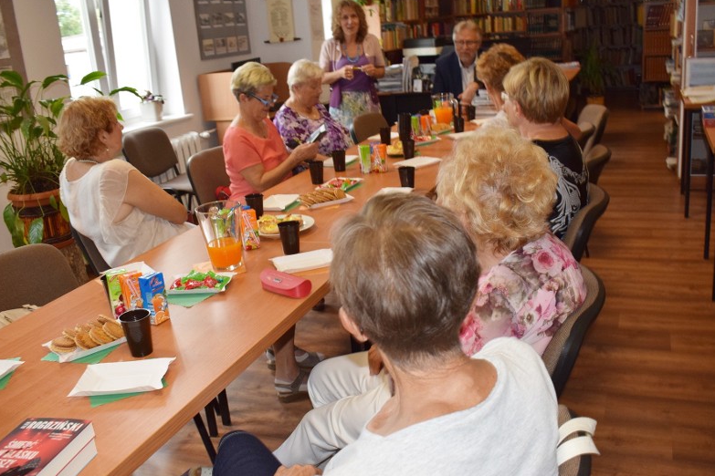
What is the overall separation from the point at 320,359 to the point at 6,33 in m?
2.68

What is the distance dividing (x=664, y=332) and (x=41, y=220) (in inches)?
122

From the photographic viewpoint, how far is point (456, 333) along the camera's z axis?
1072mm

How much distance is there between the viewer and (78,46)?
15.8 feet

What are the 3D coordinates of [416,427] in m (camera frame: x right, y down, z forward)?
(0.08, 0.26, 0.99)

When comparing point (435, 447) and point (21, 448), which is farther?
point (21, 448)

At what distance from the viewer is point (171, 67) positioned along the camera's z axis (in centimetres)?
553

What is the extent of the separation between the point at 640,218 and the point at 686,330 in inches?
70.5

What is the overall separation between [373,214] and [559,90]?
1795mm

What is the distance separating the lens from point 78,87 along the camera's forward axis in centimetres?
481

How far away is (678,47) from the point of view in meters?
6.22

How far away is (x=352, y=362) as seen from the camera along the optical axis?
2.00m

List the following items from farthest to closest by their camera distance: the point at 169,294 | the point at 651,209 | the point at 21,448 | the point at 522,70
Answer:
1. the point at 651,209
2. the point at 522,70
3. the point at 169,294
4. the point at 21,448

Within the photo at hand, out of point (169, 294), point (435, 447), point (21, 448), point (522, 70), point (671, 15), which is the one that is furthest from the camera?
point (671, 15)

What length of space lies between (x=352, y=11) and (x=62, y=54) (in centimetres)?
193

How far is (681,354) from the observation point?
2.97 metres

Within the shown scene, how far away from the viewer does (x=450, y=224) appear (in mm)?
1072

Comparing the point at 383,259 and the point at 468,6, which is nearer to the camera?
the point at 383,259

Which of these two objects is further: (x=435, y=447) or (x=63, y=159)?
(x=63, y=159)

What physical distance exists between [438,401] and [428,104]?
206 inches

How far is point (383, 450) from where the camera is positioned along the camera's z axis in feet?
3.25

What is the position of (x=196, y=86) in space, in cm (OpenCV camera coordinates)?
(-131, -124, 577)

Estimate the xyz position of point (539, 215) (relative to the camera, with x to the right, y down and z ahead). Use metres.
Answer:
(0.43, -0.05, 1.68)
